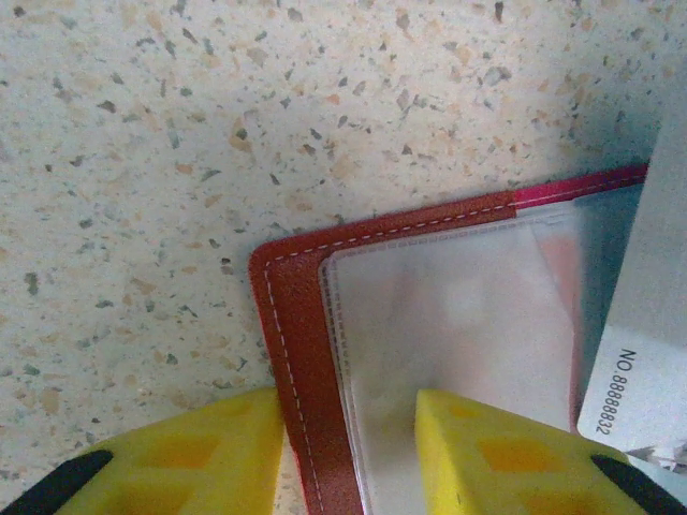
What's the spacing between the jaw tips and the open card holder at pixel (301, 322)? Around 2.4 cm
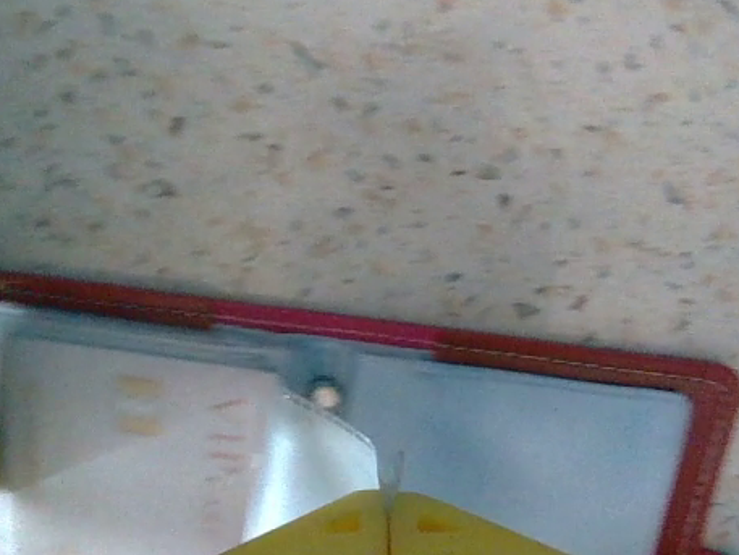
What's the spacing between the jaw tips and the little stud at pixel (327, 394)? Around 3.2 cm
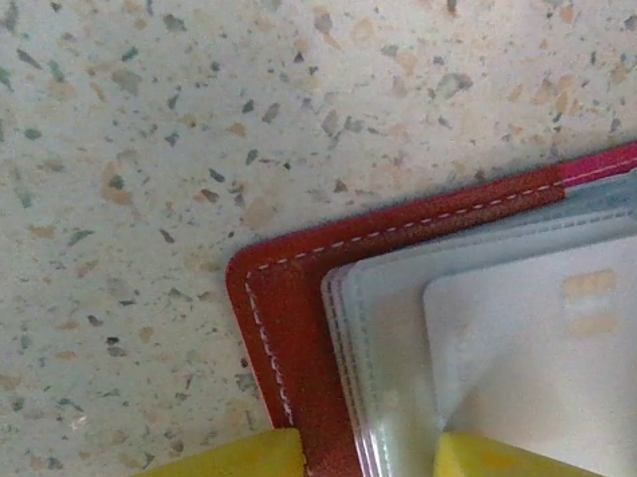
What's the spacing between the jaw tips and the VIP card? Around 4.5 cm
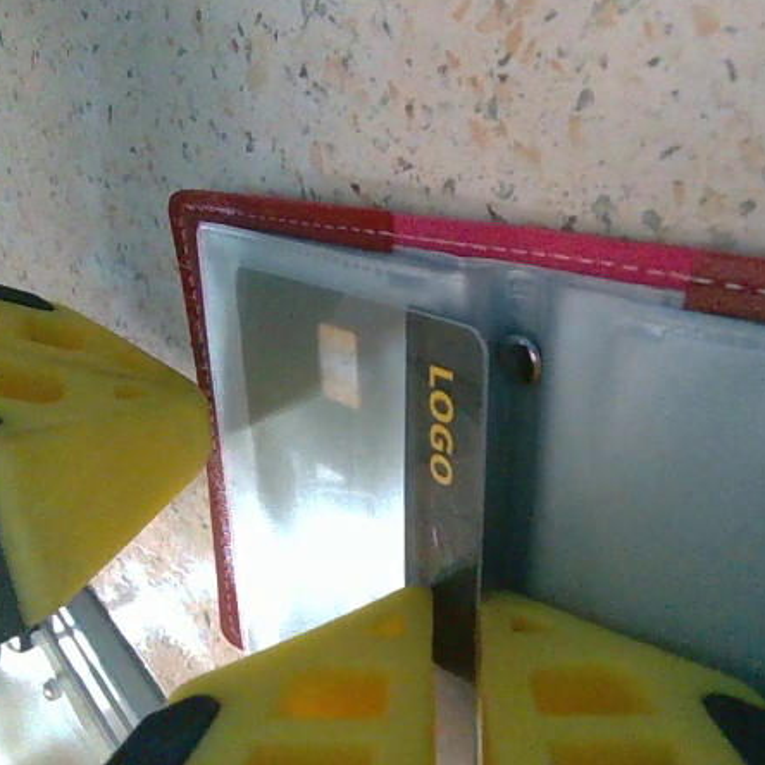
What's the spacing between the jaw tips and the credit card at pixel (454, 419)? Around 3.1 cm
